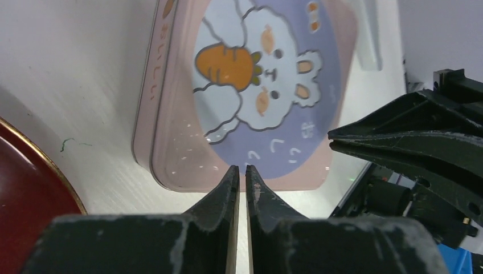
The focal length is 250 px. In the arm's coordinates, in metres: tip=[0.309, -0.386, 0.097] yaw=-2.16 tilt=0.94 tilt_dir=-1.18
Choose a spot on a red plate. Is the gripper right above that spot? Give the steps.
Red plate: at (39, 197)
Spot straight below the gripper: (217, 159)
Gap right in the image ~ -0.101 m
Gap up in the image ~ -0.018 m
Image right, in the arm's axes = (cos(yaw), sin(yaw)) = (cos(-2.16), sin(-2.16)) = (-0.556, -0.831)
Image up, in the arm's axes = (-sin(yaw), cos(yaw)) = (0.831, -0.556)
Move = gap right * image right + gap up * image up = -0.101 * (-0.556, -0.831) + (-0.018) * (0.831, -0.556) = (0.041, 0.094) m
Goal = tip + move = (0.309, -0.386) + (0.041, 0.094) = (0.350, -0.292) m
Distance to move = sqrt(0.041**2 + 0.094**2) = 0.103 m
Lined up (within 0.02 m)? 0.103 >= 0.02, so no
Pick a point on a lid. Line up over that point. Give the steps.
Lid: at (256, 77)
Spot straight below the gripper: (217, 159)
Gap right in the image ~ 0.032 m
Gap up in the image ~ 0.057 m
Image right, in the arm's axes = (cos(yaw), sin(yaw)) = (cos(-2.16), sin(-2.16)) = (-0.556, -0.831)
Image up, in the arm's axes = (-sin(yaw), cos(yaw)) = (0.831, -0.556)
Move = gap right * image right + gap up * image up = 0.032 * (-0.556, -0.831) + 0.057 * (0.831, -0.556) = (0.030, -0.058) m
Goal = tip + move = (0.309, -0.386) + (0.030, -0.058) = (0.339, -0.444) m
Distance to move = sqrt(0.030**2 + (-0.058)**2) = 0.065 m
Already lined up (within 0.02 m)? 0.065 >= 0.02, so no
